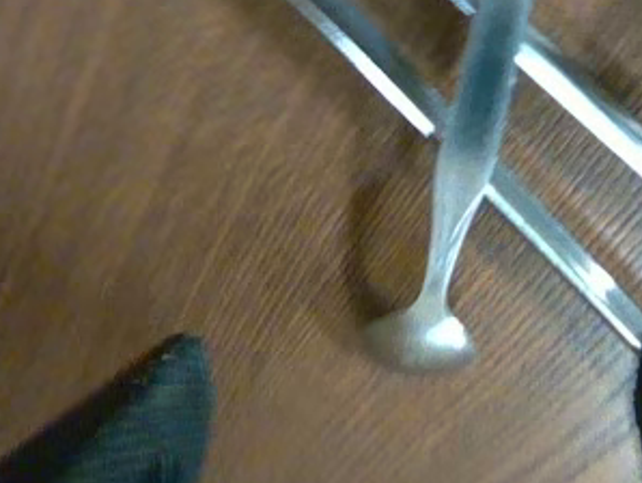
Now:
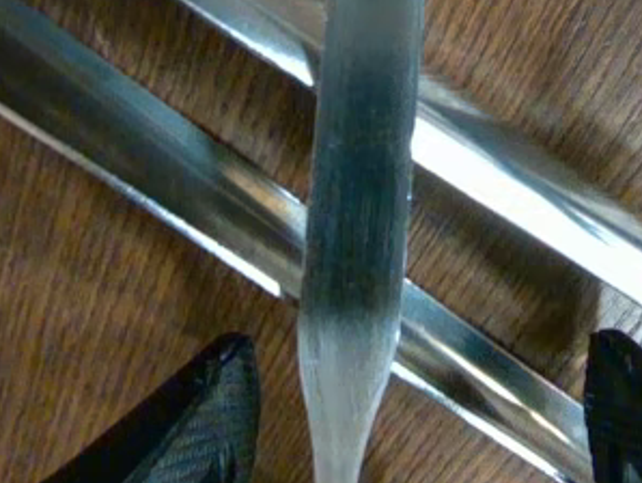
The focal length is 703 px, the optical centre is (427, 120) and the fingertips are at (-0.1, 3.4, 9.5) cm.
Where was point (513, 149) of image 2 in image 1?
[576, 76]
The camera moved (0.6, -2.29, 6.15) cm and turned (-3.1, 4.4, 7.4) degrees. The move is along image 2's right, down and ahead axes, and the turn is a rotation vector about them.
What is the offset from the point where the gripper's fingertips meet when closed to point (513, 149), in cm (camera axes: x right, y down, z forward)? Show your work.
Same point in image 1: (576, 76)
Lens distortion: small
Without the rotation = (576, 76) rotated by (3.1, -4.4, -7.4) degrees = (512, 23)
Disparity in y = 23 - 149 = -126 px
Pixels from centre = 23 - 120 = -97 px
Depth = (focal length * move down - pixels from centre * move ahead) / disparity = (703 * (-2.29) - (-97) * 6.15) / (-126) = (-1609.87 - (-596.55)) / (-126) = -1013.32 / (-126) = 8.0 cm
Right of the camera = (x - centre x) * depth / focal length = (513 - 427) * 8.0 / 703 = 1.0 cm
Down from the camera = (y - centre y) * depth / focal length = (149 - 120) * 8.0 / 703 = 0.3 cm
From the fingertips = (right, down, depth) - fingertips = (1.0, 0.3, 8.0) - (-0.1, 3.4, 9.5) = (1.1, -3.1, -1.5) cm
Between the fingers? no
